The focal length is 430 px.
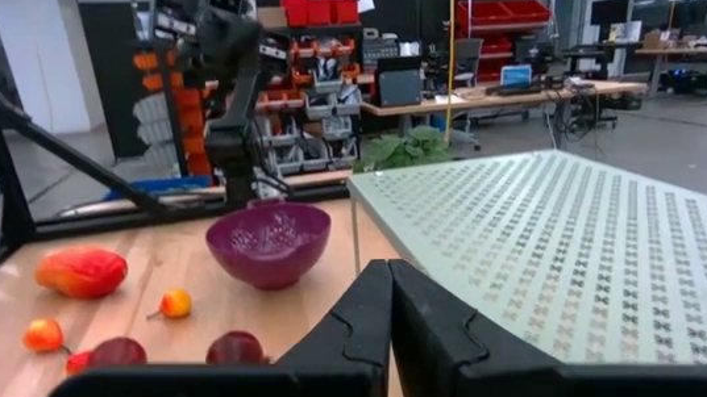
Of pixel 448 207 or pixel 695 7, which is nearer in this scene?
pixel 448 207

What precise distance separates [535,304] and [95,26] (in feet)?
14.437

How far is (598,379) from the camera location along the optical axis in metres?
0.035

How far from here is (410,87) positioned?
8.204ft

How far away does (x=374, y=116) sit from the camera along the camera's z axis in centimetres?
276.6

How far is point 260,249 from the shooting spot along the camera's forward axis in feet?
1.815

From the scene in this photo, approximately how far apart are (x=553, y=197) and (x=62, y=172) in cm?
429.5

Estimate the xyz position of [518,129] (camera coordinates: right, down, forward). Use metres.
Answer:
(1.769, -0.743, 4.631)

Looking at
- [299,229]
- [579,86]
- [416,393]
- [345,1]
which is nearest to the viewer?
[416,393]

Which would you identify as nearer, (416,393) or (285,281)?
(416,393)

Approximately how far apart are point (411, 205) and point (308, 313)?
20.2 centimetres

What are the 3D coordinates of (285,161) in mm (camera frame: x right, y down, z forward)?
(-397, -216, 2471)

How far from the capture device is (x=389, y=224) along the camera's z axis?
0.985 ft

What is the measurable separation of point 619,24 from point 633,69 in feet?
2.484

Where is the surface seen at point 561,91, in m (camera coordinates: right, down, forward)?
(1.333, -0.688, 2.763)

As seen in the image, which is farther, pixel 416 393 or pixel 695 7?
pixel 695 7

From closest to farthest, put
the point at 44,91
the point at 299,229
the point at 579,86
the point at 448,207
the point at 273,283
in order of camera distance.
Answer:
the point at 448,207 < the point at 273,283 < the point at 299,229 < the point at 579,86 < the point at 44,91

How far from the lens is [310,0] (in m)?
2.246

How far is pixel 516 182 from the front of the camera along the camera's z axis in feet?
1.211

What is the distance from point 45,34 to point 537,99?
4969mm

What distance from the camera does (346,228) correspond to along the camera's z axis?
679 mm

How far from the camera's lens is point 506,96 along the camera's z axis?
2.671m

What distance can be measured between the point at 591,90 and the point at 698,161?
1237 millimetres
